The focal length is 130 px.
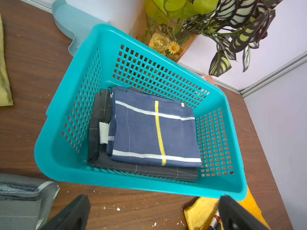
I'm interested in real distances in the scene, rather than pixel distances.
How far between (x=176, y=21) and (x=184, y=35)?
33 millimetres

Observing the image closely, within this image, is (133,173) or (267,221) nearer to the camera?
(133,173)

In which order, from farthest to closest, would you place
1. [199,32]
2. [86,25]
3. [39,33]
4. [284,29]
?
[284,29] → [86,25] → [39,33] → [199,32]

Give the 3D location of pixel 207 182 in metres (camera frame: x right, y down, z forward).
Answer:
(0.130, 0.153, 0.307)

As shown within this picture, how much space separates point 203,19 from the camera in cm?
25.3

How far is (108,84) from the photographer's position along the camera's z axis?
0.32m

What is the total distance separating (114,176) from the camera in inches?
6.09

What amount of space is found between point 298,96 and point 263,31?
0.58 meters

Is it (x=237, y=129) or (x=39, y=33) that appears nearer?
(x=39, y=33)

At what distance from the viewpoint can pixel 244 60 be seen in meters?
0.24

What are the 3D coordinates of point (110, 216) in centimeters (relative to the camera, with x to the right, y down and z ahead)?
(-7.5, 16.6, 22.1)

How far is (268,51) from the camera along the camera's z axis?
0.54 m

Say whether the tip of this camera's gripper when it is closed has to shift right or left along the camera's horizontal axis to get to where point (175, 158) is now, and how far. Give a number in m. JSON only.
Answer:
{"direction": "right", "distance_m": 0.049}

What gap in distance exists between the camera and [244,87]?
731 millimetres

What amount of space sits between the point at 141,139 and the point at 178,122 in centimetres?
11.9

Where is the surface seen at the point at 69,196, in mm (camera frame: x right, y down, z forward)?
(-136, 124, 207)

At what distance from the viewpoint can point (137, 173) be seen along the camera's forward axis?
23.6 cm

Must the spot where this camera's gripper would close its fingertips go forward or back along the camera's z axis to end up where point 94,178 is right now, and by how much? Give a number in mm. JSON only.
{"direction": "forward", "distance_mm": 52}

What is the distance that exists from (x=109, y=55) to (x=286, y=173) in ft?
2.57

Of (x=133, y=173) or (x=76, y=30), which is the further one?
(x=76, y=30)

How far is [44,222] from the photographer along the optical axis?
0.18 meters

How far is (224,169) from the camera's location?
0.959ft

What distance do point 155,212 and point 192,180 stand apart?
0.352 feet

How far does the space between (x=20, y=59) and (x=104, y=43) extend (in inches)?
6.65

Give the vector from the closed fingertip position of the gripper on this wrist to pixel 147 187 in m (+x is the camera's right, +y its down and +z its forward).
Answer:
(-0.008, 0.036, 0.073)

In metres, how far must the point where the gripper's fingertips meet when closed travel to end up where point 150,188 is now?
0.08

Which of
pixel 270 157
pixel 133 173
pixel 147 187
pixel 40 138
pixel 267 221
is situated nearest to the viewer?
pixel 40 138
